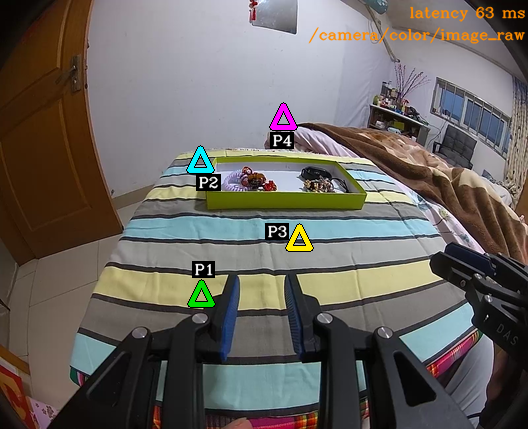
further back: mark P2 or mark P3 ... mark P2
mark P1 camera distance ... 0.201 m
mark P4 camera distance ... 1.457 m
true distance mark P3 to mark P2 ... 0.347 m
